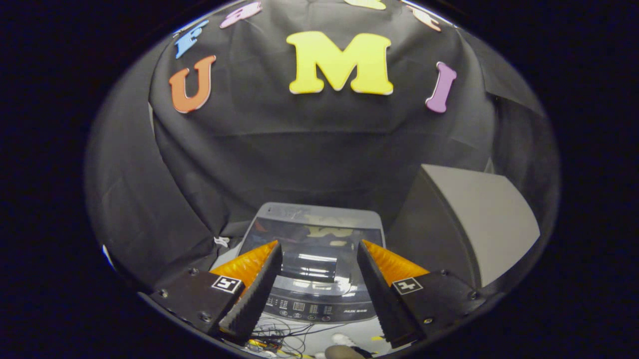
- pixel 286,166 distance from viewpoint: 0.654 meters.
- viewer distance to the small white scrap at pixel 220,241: 0.903 meters.
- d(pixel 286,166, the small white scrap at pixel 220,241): 0.855 meters.
